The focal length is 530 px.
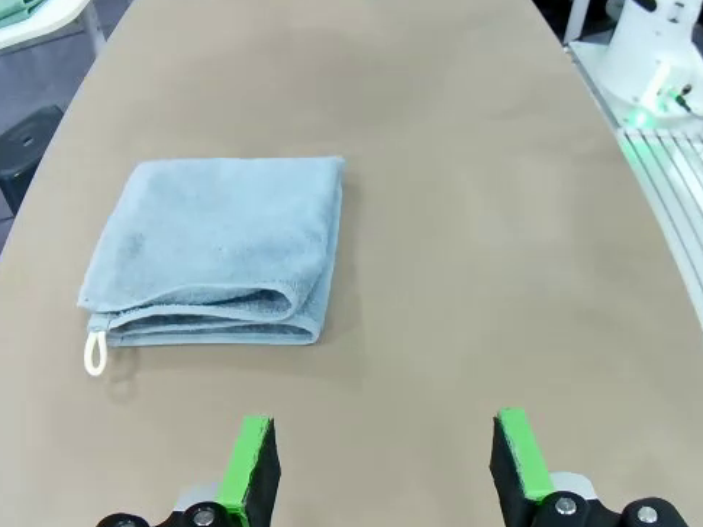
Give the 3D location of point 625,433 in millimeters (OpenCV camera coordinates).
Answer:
(179, 111, 301)

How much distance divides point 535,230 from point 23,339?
421mm

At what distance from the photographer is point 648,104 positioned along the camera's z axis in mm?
692

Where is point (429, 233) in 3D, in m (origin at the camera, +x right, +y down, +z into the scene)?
(0.060, -0.023, 0.406)

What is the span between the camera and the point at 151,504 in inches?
11.40

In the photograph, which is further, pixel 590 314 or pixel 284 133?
pixel 284 133

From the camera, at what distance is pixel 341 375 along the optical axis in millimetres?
338

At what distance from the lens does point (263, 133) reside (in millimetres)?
487

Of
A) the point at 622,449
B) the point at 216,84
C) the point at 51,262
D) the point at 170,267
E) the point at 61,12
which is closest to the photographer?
the point at 622,449

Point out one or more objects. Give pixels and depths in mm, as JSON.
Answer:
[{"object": "mint green towel", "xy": [16, 3], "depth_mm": 738}]

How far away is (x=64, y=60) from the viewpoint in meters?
2.368

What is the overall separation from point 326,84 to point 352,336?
0.297 metres

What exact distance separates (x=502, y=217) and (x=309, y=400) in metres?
0.212

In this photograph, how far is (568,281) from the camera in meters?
0.374

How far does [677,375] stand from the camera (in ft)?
1.054

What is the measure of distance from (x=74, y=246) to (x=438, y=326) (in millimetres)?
313

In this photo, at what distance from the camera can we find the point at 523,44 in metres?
0.580

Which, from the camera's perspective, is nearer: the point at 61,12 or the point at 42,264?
the point at 42,264
